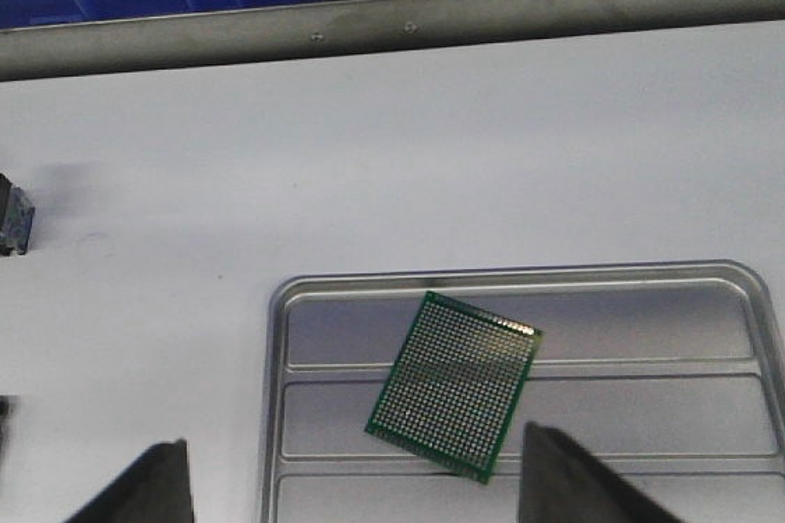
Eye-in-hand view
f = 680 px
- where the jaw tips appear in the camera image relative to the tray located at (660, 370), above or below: Below
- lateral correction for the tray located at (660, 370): Right
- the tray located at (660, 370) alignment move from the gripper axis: 14.3 cm to the right, 7.0 cm down
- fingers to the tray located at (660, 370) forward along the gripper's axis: 18.2 cm
